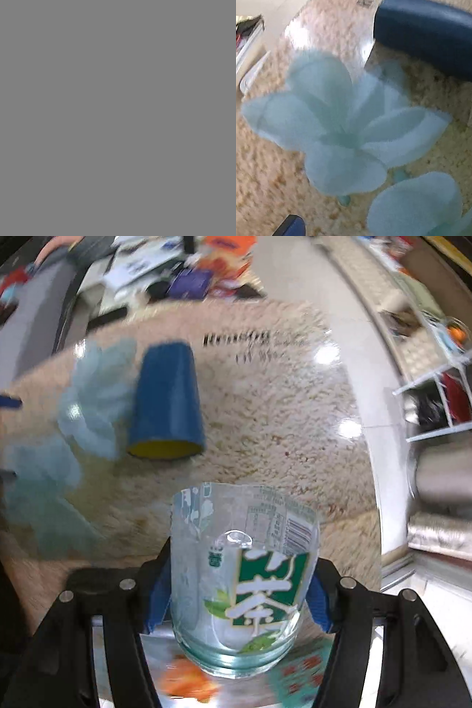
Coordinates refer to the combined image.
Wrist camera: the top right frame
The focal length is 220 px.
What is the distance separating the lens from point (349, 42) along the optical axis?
8.97 inches

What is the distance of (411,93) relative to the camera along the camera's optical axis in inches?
8.15

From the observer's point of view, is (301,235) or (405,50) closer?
(301,235)

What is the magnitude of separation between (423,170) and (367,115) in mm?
70

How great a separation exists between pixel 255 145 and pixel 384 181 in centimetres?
12.0

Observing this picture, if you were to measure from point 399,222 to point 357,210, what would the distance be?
0.119 ft

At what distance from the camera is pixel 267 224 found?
0.512ft

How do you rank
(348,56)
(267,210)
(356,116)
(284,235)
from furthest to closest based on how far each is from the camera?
(348,56)
(356,116)
(267,210)
(284,235)

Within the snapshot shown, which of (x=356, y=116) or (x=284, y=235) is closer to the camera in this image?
(x=284, y=235)

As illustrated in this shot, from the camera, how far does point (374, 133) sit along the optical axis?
0.622 ft

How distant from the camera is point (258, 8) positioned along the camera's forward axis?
4.111 ft

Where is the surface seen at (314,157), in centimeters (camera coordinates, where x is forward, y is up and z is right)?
(18.0, -3.2, -3.4)

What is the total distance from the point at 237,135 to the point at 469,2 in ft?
1.205

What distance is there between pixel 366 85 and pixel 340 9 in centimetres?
11.9

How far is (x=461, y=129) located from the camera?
0.640 feet

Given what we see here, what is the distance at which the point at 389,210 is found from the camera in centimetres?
16.4

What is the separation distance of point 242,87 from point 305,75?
532mm

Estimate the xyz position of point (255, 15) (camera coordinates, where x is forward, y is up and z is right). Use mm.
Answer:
(1227, 694, -682)

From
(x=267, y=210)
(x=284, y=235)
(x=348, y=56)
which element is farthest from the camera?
(x=348, y=56)

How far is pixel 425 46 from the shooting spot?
0.188 m

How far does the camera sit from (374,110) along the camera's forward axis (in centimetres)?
19.8

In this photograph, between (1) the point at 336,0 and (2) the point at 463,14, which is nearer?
(2) the point at 463,14

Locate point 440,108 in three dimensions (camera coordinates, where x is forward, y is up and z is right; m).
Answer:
(0.202, 0.011, 0.084)
